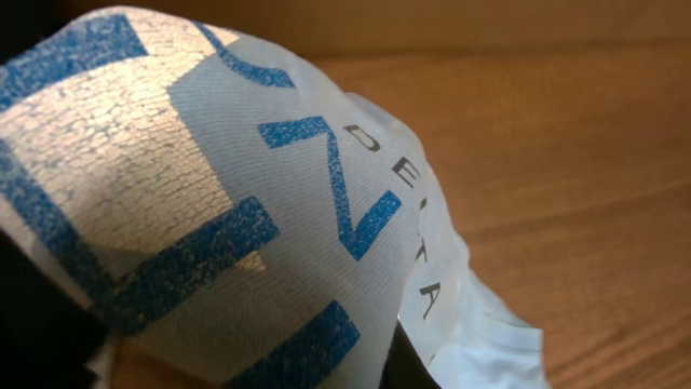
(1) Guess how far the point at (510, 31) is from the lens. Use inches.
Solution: 11.8 in
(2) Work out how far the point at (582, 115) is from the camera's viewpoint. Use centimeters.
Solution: 32.7 cm
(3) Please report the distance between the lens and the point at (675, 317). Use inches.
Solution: 11.0 in
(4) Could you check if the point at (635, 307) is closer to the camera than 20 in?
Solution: yes
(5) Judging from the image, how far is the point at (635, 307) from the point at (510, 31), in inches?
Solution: 9.7 in
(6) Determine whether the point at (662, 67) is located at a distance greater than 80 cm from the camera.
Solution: no
